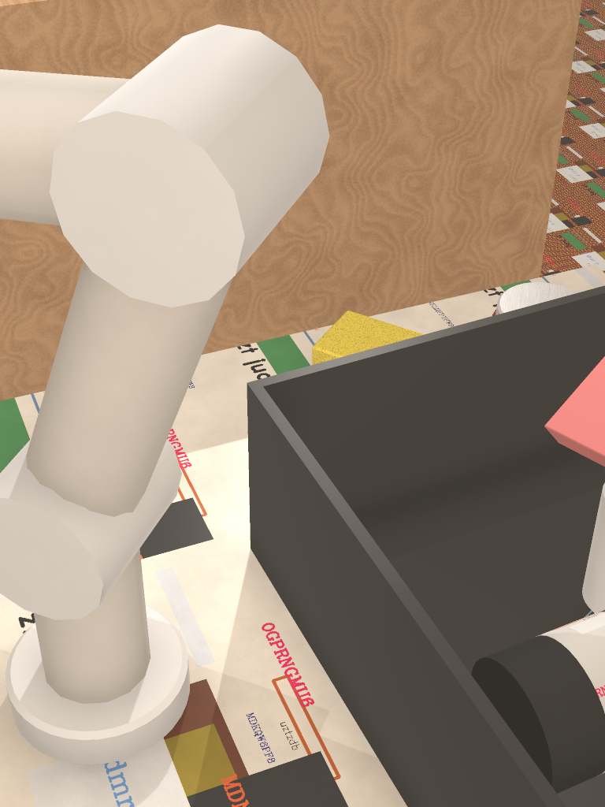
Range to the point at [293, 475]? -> 86.6 centimetres
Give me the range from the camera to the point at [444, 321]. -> 127.2 centimetres
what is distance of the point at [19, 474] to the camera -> 73.8 centimetres
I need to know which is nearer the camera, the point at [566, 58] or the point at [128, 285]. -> the point at [128, 285]
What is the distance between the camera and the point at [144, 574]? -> 99.0 centimetres
